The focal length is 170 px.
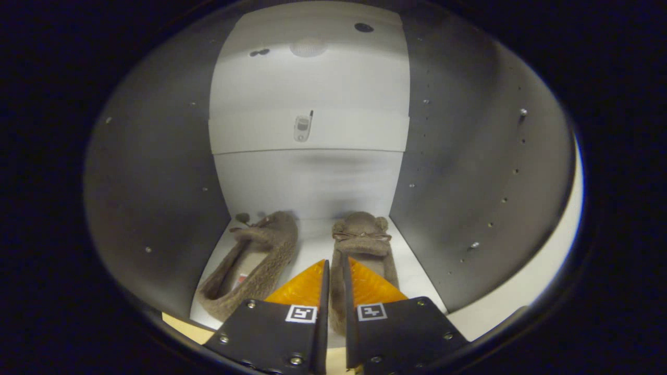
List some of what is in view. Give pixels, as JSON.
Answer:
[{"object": "slippers", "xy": [249, 265]}]

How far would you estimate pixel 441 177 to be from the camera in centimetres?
20.3

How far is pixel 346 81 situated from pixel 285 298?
316mm

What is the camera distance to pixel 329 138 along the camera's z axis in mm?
269

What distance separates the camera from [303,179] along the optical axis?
1.001ft

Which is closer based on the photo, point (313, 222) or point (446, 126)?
point (446, 126)

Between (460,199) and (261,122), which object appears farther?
(261,122)

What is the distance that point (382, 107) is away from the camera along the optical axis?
247 mm

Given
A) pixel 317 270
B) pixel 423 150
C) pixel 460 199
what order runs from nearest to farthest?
1. pixel 317 270
2. pixel 460 199
3. pixel 423 150

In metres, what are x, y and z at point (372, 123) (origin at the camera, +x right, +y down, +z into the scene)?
(0.059, -0.136, 0.261)

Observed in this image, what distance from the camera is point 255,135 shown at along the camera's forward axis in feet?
0.808

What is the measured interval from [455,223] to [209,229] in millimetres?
380

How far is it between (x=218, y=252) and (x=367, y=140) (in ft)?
1.136

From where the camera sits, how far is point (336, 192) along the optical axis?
1.083 ft

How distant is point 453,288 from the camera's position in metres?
0.156

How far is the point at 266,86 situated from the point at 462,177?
12.67 inches

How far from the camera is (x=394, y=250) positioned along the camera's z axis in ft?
0.937

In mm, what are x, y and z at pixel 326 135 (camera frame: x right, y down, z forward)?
(-19, -111, 265)
